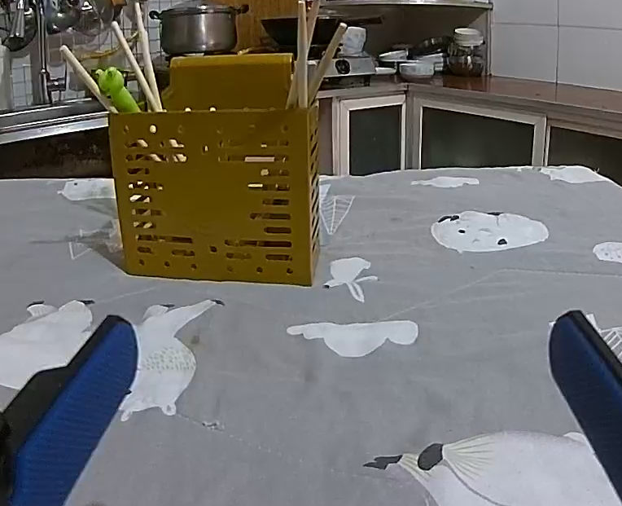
the spot at pixel (259, 370) depth from viewpoint: 28 centimetres
the spot at pixel (76, 166) distance from viewpoint: 119 centimetres
camera-to-spot at pixel (45, 129) distance: 103 centimetres
camera distance difference the spot at pixel (558, 197) vs the spot at pixel (282, 56): 13 centimetres
